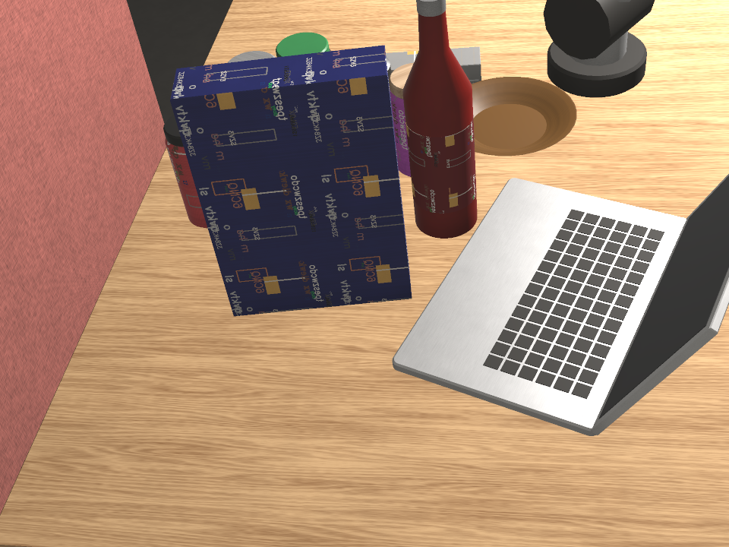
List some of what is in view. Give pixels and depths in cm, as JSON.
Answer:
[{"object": "box", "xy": [298, 178], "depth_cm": 99.0}, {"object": "laptop", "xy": [573, 304], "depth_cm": 106.7}]

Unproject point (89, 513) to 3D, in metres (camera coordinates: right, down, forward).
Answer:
(-0.266, 0.232, 0.957)

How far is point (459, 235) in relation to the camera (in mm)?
1182

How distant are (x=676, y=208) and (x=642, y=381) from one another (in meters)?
0.36

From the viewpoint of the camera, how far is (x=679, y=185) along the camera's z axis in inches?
47.37

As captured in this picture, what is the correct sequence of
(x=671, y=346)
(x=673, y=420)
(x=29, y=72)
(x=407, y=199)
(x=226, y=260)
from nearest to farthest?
(x=671, y=346)
(x=673, y=420)
(x=226, y=260)
(x=407, y=199)
(x=29, y=72)

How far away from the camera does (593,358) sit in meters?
1.01

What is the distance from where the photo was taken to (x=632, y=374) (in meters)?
0.93

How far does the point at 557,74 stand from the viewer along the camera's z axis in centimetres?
136.1

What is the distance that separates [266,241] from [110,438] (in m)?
0.26

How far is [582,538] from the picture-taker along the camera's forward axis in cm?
88.0

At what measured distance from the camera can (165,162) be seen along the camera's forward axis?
4.445ft

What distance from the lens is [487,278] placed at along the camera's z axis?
3.639 ft

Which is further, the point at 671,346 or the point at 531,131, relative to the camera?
the point at 531,131

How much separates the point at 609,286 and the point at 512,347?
13.8 cm

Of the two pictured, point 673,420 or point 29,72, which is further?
point 29,72

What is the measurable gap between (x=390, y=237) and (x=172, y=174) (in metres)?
0.41

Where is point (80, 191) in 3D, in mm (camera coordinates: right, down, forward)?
(-455, -132, 1584)
